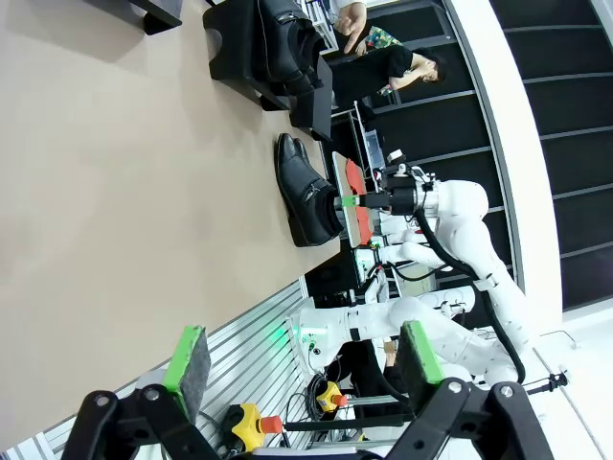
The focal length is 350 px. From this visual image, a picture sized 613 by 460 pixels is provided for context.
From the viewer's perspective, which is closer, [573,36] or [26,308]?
[26,308]

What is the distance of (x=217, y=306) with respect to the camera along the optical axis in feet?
1.499

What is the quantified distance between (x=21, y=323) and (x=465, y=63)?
5500 mm

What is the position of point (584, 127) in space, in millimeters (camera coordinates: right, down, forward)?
(3835, -1476, 3508)

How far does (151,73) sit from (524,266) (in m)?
4.932

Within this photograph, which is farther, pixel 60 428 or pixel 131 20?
pixel 131 20

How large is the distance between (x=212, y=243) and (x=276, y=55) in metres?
0.337

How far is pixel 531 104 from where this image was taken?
3.792 meters

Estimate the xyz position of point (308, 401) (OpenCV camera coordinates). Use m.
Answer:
(0.008, 0.511, 0.989)

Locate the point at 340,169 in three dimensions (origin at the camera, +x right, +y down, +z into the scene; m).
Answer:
(0.219, -0.422, 2.184)

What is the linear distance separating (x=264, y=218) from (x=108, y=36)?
16.74 inches

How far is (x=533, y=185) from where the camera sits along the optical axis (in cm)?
394.8

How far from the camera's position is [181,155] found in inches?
17.22

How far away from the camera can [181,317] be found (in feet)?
1.247

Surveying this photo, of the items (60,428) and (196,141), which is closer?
(60,428)

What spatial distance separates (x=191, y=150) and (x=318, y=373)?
859mm

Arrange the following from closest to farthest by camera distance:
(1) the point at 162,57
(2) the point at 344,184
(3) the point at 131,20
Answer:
(3) the point at 131,20 < (1) the point at 162,57 < (2) the point at 344,184

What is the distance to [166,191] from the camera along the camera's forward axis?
39.7 cm

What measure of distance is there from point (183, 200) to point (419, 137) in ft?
15.886

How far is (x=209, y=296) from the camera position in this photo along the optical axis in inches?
17.43

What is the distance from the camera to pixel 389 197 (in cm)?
77.0

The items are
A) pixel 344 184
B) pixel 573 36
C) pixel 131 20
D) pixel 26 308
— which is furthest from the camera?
pixel 573 36

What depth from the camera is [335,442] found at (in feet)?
3.240
